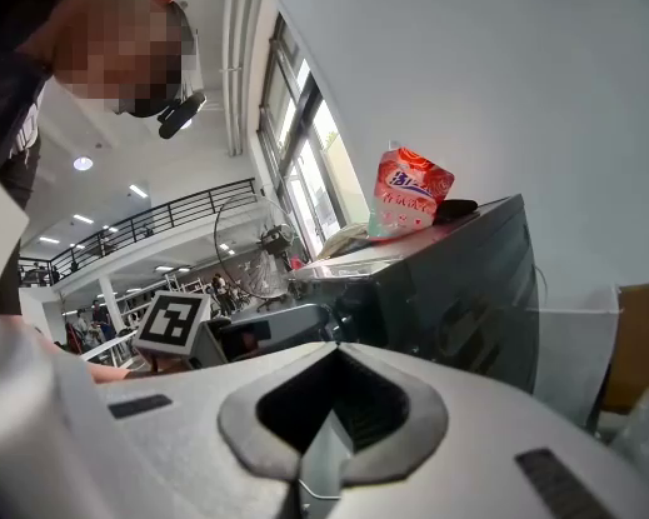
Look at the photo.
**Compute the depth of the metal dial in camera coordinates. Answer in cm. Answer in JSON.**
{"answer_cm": null}

**Find the distance between the red pouch and the camera. Answer in cm. Answer in JSON.**
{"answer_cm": 39.4}

